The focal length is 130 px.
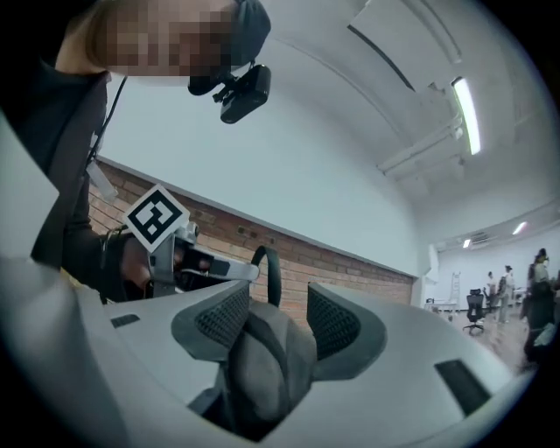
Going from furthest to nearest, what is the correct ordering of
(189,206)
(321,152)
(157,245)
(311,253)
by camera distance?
1. (321,152)
2. (311,253)
3. (189,206)
4. (157,245)

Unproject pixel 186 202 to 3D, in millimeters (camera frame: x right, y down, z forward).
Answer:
(-476, -100, 618)

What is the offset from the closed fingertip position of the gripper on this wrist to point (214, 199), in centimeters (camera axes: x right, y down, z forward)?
(-27.0, -14.9, 44.6)

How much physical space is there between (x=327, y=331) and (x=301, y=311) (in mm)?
832

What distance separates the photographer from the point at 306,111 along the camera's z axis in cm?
108.6

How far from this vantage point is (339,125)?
1.31 meters

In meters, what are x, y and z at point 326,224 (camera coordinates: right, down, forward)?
(0.311, 0.019, 0.800)

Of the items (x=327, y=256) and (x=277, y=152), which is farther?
(x=327, y=256)

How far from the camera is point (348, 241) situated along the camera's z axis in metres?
0.86

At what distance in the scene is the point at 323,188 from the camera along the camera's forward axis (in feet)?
2.85

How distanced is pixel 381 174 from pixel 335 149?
1.02 metres

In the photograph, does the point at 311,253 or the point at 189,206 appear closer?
the point at 189,206

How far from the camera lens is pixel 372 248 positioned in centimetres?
98.3

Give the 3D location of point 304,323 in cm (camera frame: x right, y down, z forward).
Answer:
(17.9, 65.9, 72.5)

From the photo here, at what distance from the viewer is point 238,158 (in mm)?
650

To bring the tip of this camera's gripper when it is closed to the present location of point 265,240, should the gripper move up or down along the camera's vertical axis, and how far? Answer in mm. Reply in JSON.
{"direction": "down", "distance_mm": 55}

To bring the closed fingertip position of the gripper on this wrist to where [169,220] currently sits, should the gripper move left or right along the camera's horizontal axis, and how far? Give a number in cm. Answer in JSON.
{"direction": "left", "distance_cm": 11.0}

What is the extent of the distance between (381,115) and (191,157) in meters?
2.10

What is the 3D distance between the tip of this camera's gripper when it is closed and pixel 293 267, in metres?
0.73

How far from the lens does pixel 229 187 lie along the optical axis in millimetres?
594

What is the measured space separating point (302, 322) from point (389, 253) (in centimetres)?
115.3

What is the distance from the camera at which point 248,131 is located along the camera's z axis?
0.72 m

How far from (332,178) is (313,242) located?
525 millimetres

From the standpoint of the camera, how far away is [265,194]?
667 millimetres

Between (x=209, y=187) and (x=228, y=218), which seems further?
(x=228, y=218)

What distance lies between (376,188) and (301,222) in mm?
1237

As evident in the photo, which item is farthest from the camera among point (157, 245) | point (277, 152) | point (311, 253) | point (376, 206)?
point (376, 206)
